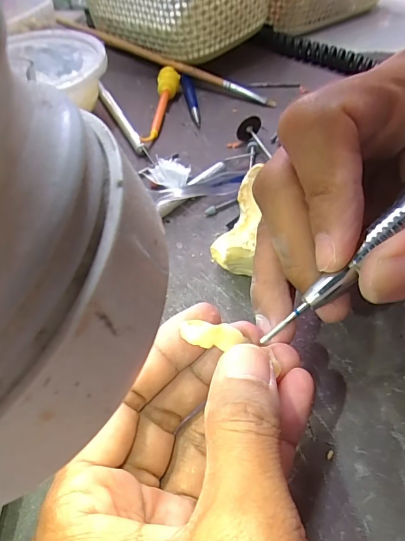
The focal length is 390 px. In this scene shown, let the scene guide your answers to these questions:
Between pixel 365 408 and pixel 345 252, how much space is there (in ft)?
0.25

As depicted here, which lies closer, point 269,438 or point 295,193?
point 269,438

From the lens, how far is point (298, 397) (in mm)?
120

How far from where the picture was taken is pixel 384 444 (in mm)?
149

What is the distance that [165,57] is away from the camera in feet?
1.15

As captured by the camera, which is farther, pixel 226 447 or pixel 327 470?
pixel 327 470

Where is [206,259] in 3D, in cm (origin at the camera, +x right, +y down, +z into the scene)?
(0.1, -0.3, 21.5)

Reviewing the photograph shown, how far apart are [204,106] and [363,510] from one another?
0.30m

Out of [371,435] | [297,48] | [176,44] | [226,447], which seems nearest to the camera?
[226,447]

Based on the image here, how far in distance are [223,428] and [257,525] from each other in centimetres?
2.7

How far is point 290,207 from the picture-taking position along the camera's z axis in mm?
133

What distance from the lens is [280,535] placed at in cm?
6.7

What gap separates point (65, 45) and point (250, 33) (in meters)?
0.15

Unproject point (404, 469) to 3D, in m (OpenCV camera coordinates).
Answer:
(0.075, 0.076, 0.142)

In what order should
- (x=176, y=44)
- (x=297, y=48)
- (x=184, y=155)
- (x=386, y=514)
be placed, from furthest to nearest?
(x=297, y=48) → (x=176, y=44) → (x=184, y=155) → (x=386, y=514)

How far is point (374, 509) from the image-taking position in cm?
13.2

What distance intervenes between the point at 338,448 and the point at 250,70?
32.8 centimetres

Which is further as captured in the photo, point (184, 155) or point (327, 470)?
point (184, 155)

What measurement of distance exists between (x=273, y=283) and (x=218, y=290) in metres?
0.06

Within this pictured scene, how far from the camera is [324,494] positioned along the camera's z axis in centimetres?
13.5

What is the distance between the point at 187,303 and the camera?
0.633ft

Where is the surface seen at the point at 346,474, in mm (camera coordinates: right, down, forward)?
(53, 77, 140)

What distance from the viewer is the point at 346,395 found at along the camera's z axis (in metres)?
0.16
